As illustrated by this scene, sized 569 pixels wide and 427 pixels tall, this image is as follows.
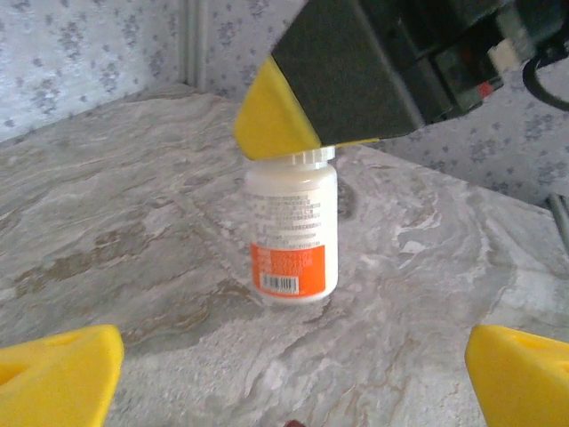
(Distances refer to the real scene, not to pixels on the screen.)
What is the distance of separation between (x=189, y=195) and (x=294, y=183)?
0.297 meters

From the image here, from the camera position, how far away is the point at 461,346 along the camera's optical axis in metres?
0.317

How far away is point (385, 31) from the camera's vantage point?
0.115 meters

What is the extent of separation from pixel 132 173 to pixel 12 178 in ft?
0.407

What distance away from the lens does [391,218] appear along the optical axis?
0.456 meters

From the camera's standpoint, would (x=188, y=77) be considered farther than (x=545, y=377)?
Yes

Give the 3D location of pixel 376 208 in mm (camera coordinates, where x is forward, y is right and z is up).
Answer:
(469, 118, 7)

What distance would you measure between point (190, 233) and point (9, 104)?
0.302m

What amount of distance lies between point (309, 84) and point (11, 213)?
0.368m

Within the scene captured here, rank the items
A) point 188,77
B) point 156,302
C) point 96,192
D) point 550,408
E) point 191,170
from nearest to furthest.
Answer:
point 550,408 < point 156,302 < point 96,192 < point 191,170 < point 188,77

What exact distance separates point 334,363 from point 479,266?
238 mm

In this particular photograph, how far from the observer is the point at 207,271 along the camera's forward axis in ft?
1.093

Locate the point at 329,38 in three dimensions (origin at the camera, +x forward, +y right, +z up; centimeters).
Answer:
(11.2, 1.3, 5.7)

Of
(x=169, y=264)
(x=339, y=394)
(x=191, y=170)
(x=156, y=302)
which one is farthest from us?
(x=191, y=170)

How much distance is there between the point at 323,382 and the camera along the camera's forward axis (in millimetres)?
268

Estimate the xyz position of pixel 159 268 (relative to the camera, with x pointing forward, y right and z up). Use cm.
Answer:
(32.6, -12.1, -5.1)

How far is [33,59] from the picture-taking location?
0.443 m

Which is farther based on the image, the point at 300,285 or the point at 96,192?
the point at 96,192

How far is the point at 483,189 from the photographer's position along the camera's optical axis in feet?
1.866

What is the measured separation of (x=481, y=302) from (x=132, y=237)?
36.9 cm

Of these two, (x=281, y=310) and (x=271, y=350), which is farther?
(x=281, y=310)

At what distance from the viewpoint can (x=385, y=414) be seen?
10.14 inches

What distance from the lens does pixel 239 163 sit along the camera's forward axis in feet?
1.623
